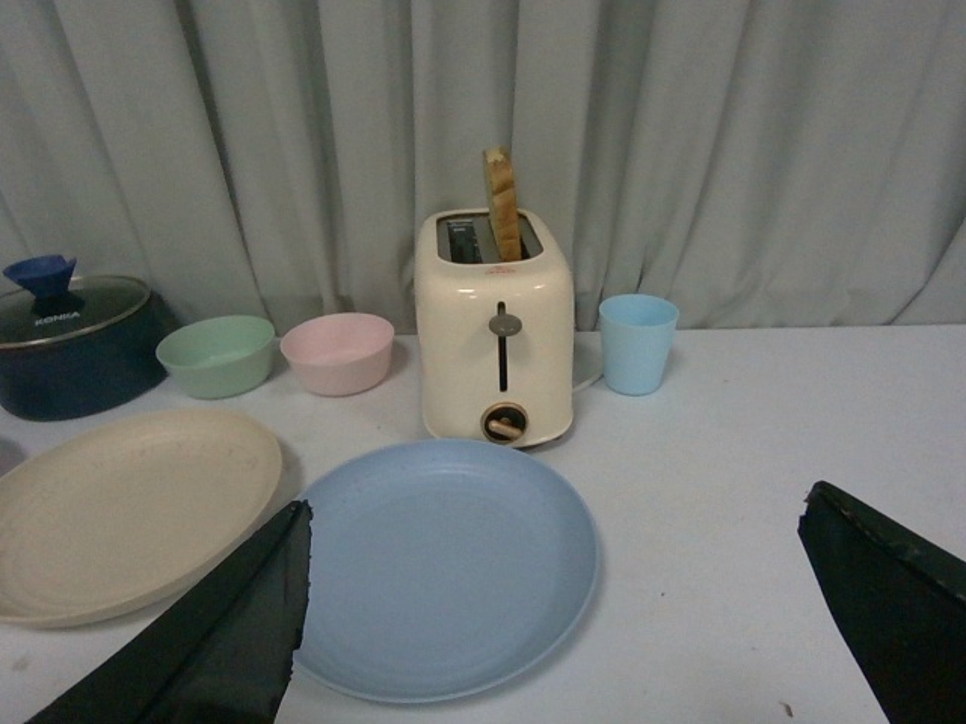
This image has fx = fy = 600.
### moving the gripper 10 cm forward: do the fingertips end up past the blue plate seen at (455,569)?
nope

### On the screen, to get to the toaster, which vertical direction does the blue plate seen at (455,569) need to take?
up

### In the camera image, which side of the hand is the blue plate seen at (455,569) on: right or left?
left

